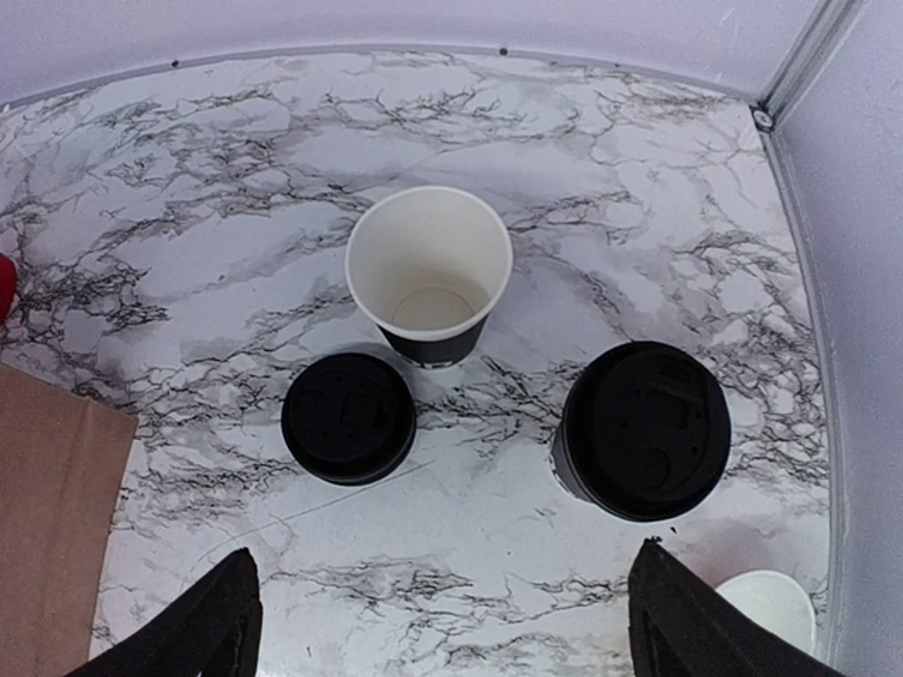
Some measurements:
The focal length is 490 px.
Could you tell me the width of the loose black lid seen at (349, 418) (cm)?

8.8 centimeters

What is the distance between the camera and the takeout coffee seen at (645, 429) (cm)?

20.5 centimeters

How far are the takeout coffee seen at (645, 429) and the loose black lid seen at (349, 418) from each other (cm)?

17.9 centimeters

